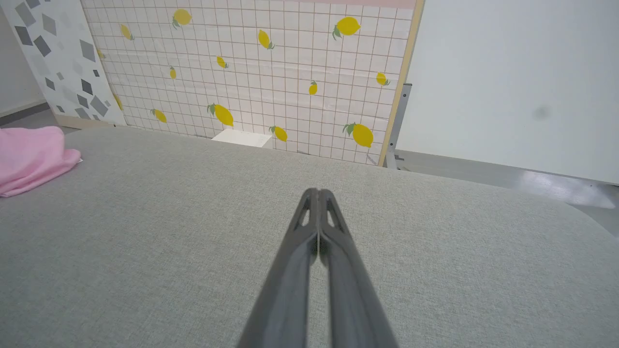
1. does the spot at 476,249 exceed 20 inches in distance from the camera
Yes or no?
no
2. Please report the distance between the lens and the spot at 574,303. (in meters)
0.227 meters
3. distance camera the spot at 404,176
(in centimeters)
41.4 centimeters
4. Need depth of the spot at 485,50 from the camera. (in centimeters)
82.1 centimeters
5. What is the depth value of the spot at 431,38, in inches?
33.2 inches
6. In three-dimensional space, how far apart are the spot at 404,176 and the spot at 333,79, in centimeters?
54.1 centimeters
